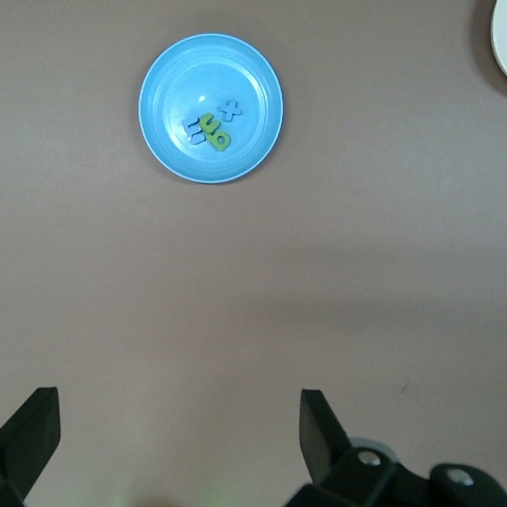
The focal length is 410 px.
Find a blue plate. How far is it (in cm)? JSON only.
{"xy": [209, 100], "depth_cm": 58.0}
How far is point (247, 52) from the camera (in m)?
0.556
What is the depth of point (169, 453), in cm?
67.4
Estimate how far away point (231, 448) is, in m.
0.670
